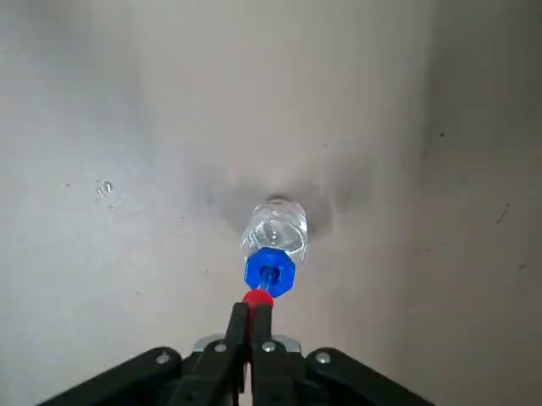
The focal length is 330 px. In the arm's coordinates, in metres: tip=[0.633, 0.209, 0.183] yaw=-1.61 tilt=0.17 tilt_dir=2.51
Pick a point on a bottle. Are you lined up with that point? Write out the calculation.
Bottle: at (275, 236)
Spot straight below the gripper: (270, 258)
Offset right in the image ≈ 0.001 m
Offset up in the image ≈ 0.003 m
Image right, in the arm's axes = (cos(yaw), sin(yaw)) = (cos(-1.61), sin(-1.61)) = (-0.039, -0.999)
Image up, in the arm's axes = (-sin(yaw), cos(yaw)) = (0.999, -0.039)
Move = offset right × image right + offset up × image up = 0.001 × (-0.039, -0.999) + 0.003 × (0.999, -0.039) = (0.003, -0.001) m
Target = tip + move = (0.633, 0.209) + (0.003, -0.001) = (0.636, 0.208) m
Length of the move = √(0.003² + (-0.001)²) = 0.003 m
Lined up (within 0.02 m)? 0.003 < 0.02, so yes
